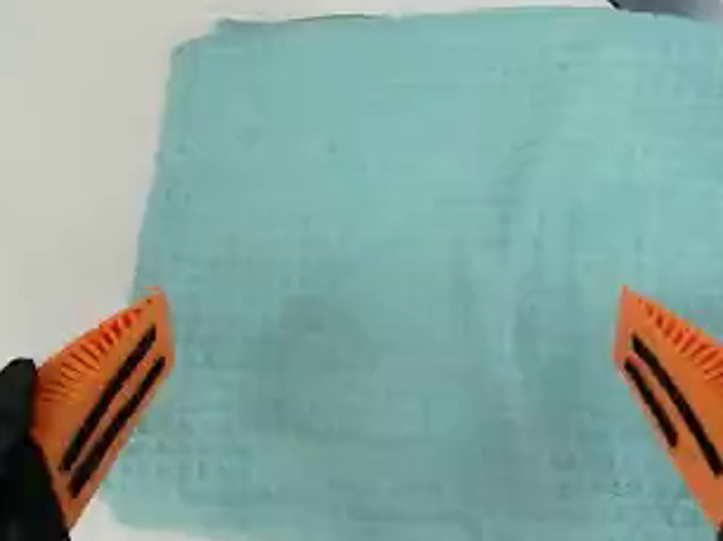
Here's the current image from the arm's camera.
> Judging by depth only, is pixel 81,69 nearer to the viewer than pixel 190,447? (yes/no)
no
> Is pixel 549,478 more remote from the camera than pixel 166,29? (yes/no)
no
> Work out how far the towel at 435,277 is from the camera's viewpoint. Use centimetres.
21.2
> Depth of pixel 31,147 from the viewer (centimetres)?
26.8
